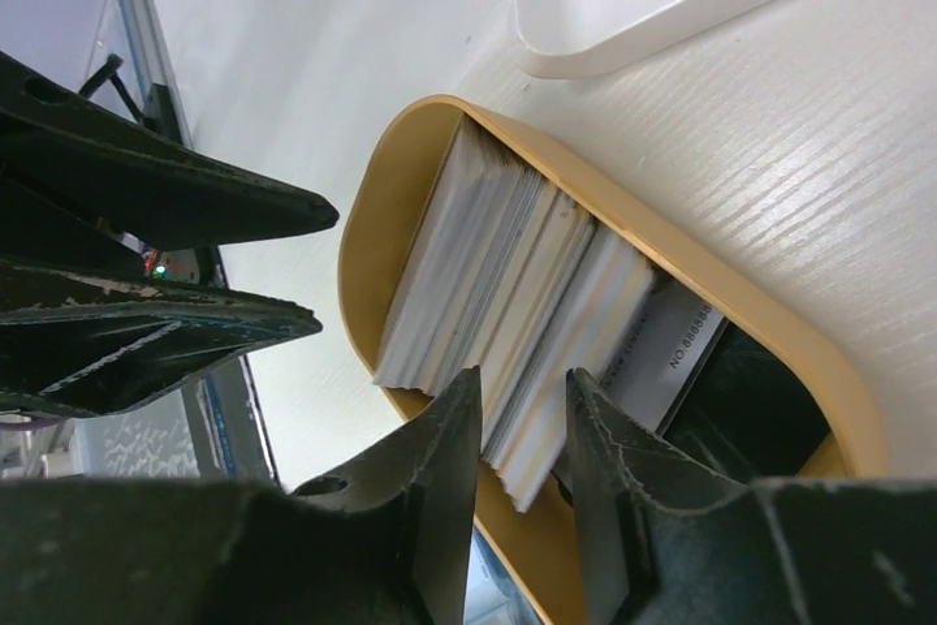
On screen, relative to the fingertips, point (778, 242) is higher.
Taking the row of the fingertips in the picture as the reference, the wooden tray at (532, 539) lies below it.
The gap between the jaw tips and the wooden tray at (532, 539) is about 2 in.
